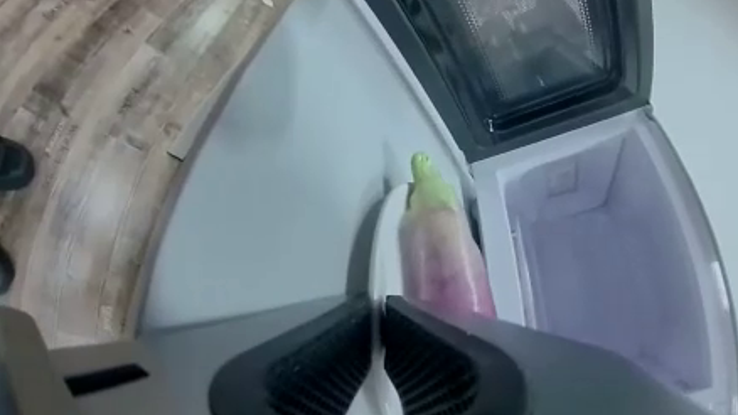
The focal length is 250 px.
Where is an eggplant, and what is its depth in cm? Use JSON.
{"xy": [442, 247], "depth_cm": 13.2}
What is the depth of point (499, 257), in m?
0.264
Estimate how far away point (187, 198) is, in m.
0.067
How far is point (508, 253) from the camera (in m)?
0.261
